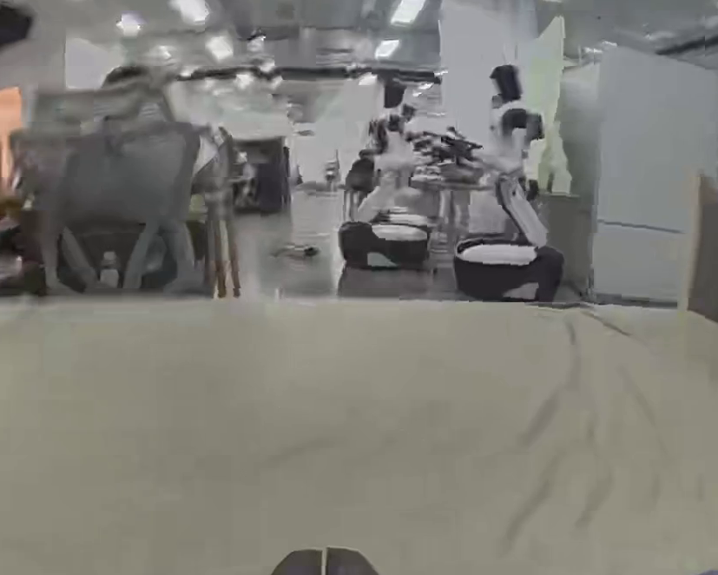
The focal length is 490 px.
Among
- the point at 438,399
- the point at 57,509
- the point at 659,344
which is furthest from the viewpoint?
the point at 659,344

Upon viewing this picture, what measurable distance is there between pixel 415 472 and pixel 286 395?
0.728 ft

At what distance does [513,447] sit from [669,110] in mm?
3404

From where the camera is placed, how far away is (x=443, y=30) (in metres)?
5.681

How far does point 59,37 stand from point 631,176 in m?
7.045

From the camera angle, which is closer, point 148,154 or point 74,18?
point 148,154

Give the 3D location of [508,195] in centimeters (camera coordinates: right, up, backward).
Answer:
(98.0, 61.2, -314.8)

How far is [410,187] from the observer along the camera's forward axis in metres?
4.097

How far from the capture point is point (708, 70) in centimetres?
278.0

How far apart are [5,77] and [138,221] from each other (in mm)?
6900

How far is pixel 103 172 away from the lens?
1092 mm

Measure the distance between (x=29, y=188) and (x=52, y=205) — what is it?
0.272ft

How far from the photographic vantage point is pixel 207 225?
1602mm

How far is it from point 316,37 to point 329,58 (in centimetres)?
41.9

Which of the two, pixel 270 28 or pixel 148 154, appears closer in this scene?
pixel 148 154

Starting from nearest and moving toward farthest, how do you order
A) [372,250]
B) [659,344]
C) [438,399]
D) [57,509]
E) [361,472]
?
1. [57,509]
2. [361,472]
3. [438,399]
4. [659,344]
5. [372,250]

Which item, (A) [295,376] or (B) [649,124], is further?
(B) [649,124]

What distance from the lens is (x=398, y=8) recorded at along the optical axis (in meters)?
7.057

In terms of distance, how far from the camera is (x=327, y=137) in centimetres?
743.7

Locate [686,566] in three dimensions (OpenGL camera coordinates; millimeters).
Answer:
(284, -223, -314)

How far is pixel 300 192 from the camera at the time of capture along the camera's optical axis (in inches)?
284.40

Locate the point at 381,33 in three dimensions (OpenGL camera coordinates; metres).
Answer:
(0.412, 4.027, -7.242)

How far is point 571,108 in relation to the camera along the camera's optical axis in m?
3.497
